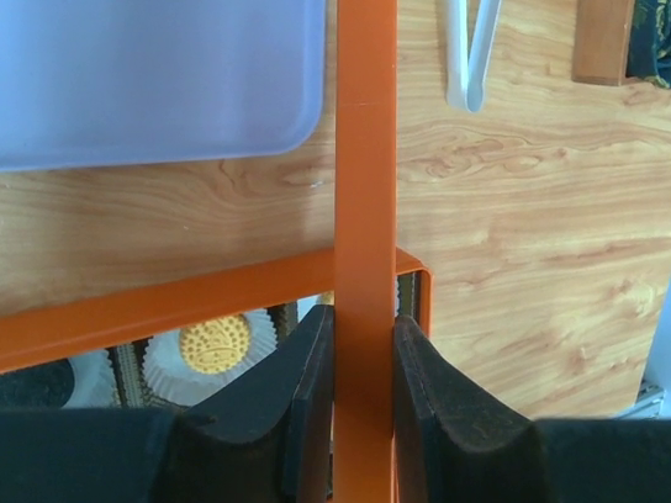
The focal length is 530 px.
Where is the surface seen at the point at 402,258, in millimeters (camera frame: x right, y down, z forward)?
(50, 5, 392)

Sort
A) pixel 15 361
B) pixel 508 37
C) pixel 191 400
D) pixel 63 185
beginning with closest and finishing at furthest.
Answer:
pixel 15 361 < pixel 63 185 < pixel 191 400 < pixel 508 37

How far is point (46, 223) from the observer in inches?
12.29

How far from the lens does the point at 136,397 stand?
325 mm

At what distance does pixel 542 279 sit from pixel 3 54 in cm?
48.6

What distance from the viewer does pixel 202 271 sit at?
1.204 ft

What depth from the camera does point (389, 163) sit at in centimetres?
13.5

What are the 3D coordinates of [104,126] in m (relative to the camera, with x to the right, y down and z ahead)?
(-0.130, -0.071, 0.307)

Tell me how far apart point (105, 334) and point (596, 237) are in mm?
496

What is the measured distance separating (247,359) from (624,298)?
491mm

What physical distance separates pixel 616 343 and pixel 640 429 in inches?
28.48

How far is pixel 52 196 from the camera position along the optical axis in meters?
0.309

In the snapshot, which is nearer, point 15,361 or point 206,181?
point 15,361

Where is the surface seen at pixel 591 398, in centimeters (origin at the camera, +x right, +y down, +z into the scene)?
(33.5, 19.3, 67.6)

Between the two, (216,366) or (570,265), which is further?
(570,265)

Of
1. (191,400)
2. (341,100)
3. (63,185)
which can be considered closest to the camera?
(341,100)

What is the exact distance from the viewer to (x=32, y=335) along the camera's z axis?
0.297 metres

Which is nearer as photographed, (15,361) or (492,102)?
(15,361)

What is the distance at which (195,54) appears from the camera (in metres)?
0.316

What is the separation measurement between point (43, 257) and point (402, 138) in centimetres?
25.6

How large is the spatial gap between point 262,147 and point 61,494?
33.4 cm

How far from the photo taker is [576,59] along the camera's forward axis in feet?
1.515

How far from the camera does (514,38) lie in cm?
42.7
